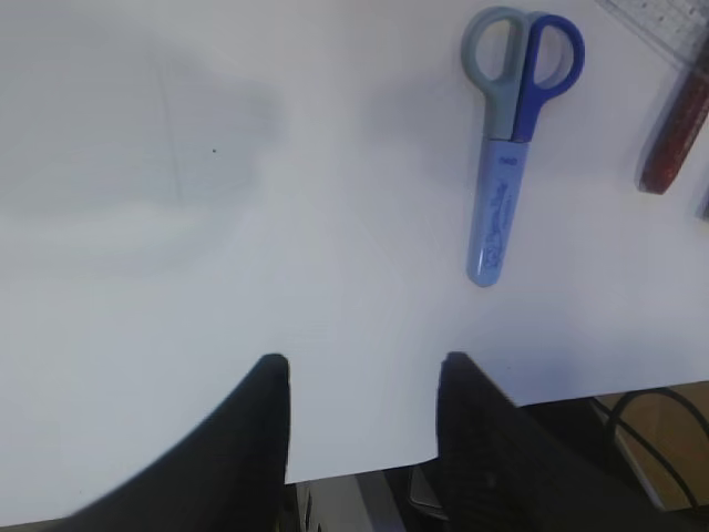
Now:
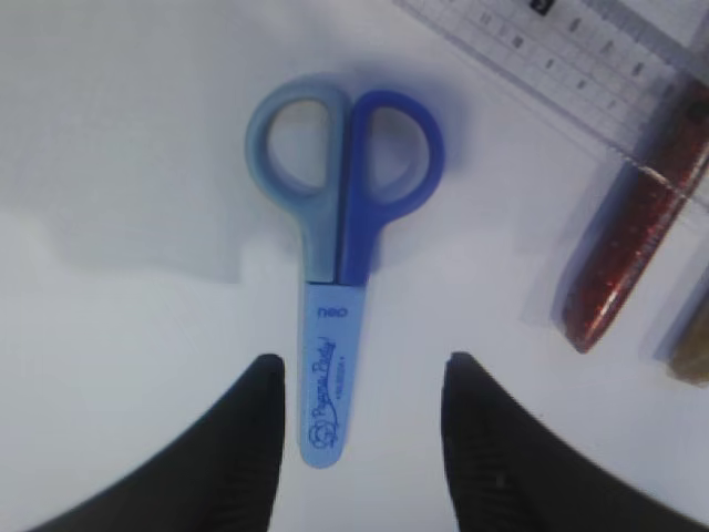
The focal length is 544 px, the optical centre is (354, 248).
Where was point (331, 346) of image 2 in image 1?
[504, 186]
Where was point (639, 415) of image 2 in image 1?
[690, 257]
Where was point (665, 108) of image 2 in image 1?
[707, 35]
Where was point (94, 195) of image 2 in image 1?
[367, 76]
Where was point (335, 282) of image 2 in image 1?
[511, 139]
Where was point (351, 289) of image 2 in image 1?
[521, 145]
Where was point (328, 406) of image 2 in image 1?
[497, 234]
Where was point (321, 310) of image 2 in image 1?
[501, 159]
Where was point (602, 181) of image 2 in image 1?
[670, 83]
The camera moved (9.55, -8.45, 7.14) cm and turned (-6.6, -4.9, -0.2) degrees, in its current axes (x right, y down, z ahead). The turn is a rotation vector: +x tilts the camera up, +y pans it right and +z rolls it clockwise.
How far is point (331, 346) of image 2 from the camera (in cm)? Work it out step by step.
Match in image 1: (504, 186)
Lens distortion: small
Without the rotation = (504, 186) rotated by (6.6, 4.9, 0.2) degrees = (559, 119)
Parallax in x = 559 - 331 = 228 px
Pixels from centre = 559 - 354 = 205 px
Depth = (focal length · move right - pixels from centre · move ahead) / parallax = (544 · 9.55 - 205 · 7.14) / 228 = (5195.2 - 1463.7) / 228 = 3731.5 / 228 = 16.4 cm
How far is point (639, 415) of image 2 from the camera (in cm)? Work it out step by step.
Match in image 1: (690, 257)
Lens distortion: small
Without the rotation = (690, 257) rotated by (6.6, 4.9, 0.2) degrees = (760, 194)
Parallax in y = 194 - 415 = -221 px
Pixels from centre = 194 - 248 = -54 px
Depth = (focal length · move down - pixels from centre · move ahead) / parallax = (544 · (-8.45) - (-54) · 7.14) / (-221) = (-4596.8 - (-385.56)) / (-221) = -4211.24 / (-221) = 19.1 cm
